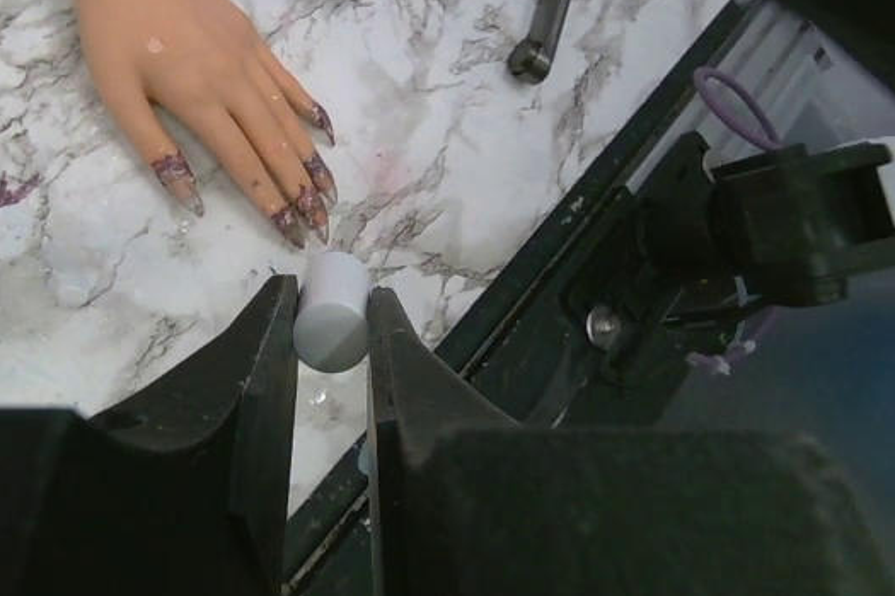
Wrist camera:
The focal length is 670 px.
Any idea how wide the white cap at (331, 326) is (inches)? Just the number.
0.5

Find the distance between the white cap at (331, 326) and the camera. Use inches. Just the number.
5.0

